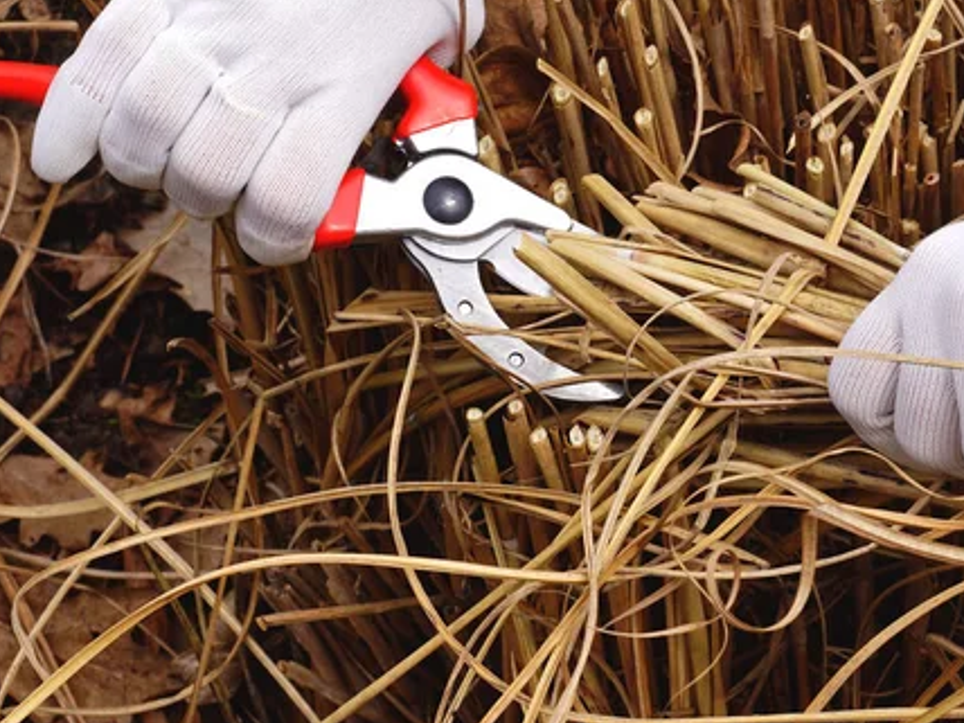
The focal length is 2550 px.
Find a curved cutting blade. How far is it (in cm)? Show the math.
Location: (503, 343)
Endpoints: (404, 246), (604, 402)
Size in the image = sqrt((604 - 404)^2 + (402 - 246)^2) = 254 px
True size: about 7.2 cm
Depth = focal length * true size / size in the image = 2550 * 7.2 / 254 = 72.3 cm
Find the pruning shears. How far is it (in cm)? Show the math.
Location: (456, 224)
Endpoints: (402, 84), (564, 399)
Size in the image = sqrt((564 - 402)^2 + (399 - 84)^2) = 354 px
True size: about 10.1 cm
Depth = focal length * true size / size in the image = 2550 * 10.1 / 354 = 72.8 cm
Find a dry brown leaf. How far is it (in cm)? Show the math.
Location: (179, 255)
Endpoints: (152, 215), (215, 309)
Size in the image = sqrt((215 - 152)^2 + (309 - 215)^2) = 113 px
True size: about 4.2 cm
Depth = focal length * true size / size in the image = 2550 * 4.2 / 113 = 94.8 cm
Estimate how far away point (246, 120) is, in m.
0.72
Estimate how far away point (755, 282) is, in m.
0.72
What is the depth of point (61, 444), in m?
0.92
